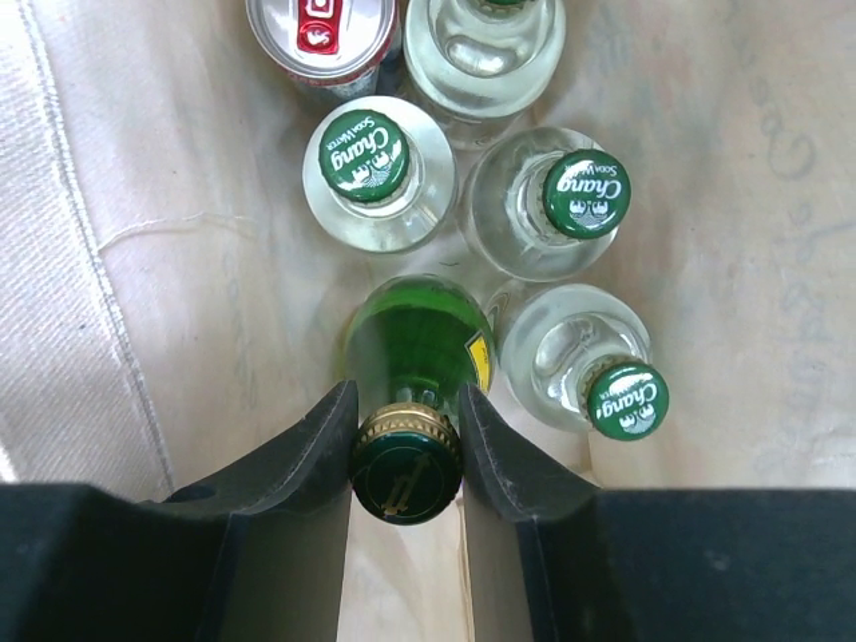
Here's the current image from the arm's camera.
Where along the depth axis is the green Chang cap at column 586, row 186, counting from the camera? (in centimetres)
Approx. 16 centimetres
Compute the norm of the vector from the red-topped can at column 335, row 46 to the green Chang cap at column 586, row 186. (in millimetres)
Approx. 102 millimetres
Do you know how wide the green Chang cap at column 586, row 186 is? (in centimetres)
Approx. 3 centimetres
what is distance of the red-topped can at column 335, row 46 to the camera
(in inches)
Approx. 7 inches
